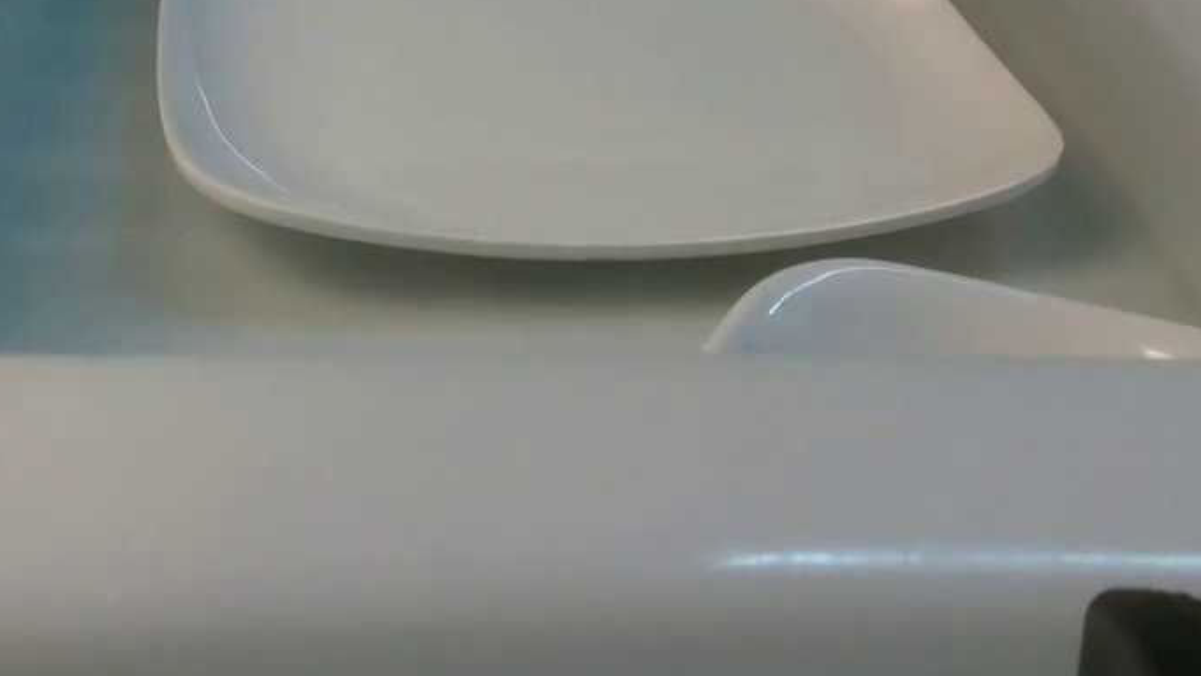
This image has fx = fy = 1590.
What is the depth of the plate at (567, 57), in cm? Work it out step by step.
Physical size: about 26.0 cm
Opposite edges: (157, 54), (999, 60)
Size in the image = sqrt((999 - 157)^2 + (60 - 54)^2) = 842 px
Depth = focal length * physical size / size in the image = 1590 * 26.0 / 842 = 49.1 cm
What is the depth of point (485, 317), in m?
0.385
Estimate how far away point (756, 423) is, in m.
0.130
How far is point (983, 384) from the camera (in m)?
0.135
